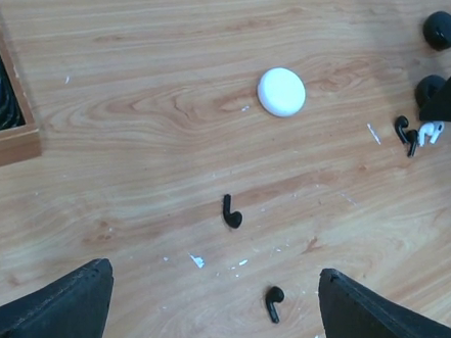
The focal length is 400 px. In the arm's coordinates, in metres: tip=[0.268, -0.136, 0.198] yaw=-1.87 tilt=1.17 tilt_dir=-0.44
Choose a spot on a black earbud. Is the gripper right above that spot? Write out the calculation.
Black earbud: at (274, 295)
Spot straight below the gripper: (139, 303)
Gap right in the picture ≈ 0.118 m
Gap up in the picture ≈ 0.012 m
Picture right, in the arm's axes = (cos(yaw), sin(yaw)) = (cos(-1.87), sin(-1.87)) = (-0.295, -0.956)
Picture up, in the arm's axes = (-sin(yaw), cos(yaw)) = (0.956, -0.295)
Move = gap right × picture right + gap up × picture up = 0.118 × (-0.295, -0.956) + 0.012 × (0.956, -0.295) = (-0.023, -0.116) m
Target = tip + move = (0.268, -0.136) + (-0.023, -0.116) = (0.245, -0.252) m
Distance to move = √((-0.023)² + (-0.116)²) = 0.118 m
Lined up (within 0.02 m)? 0.118 ≥ 0.02, so no
